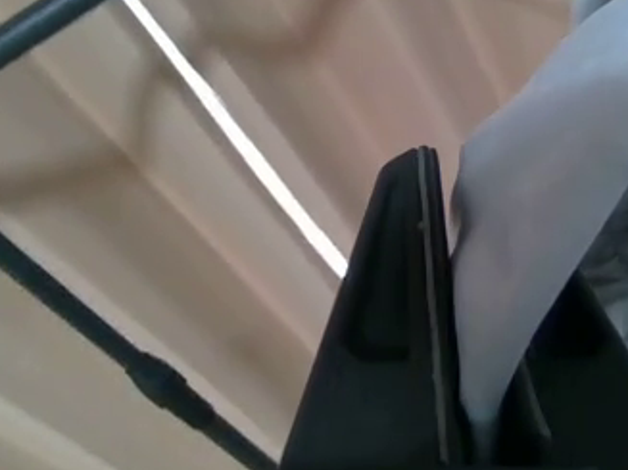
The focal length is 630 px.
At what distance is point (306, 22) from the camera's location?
0.618 m

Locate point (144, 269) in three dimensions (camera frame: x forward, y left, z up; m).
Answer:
(0.747, 0.188, -0.037)

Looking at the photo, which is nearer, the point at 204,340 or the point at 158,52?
the point at 158,52

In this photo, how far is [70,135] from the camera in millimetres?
666

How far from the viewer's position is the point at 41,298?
1.726 feet

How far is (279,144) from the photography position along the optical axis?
2.175ft

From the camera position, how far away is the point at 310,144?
0.677 meters

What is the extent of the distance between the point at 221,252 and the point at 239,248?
0.027m

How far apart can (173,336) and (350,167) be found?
0.963 ft

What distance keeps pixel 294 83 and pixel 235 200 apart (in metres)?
0.149

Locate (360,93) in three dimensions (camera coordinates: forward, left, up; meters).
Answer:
(0.667, -0.050, 0.153)

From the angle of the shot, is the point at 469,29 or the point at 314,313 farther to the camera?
the point at 314,313

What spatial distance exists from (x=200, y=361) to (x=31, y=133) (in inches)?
13.29

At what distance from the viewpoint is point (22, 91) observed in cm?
63.0

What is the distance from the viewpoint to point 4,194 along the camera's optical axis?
25.33 inches

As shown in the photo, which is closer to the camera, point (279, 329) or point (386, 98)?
point (386, 98)

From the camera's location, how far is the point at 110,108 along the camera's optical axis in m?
0.655

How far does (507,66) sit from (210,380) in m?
0.534

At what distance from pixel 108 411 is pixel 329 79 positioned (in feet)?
1.660

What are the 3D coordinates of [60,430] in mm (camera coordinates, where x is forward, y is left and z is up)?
(814, 300, -234)

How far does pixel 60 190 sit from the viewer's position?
67.2 cm
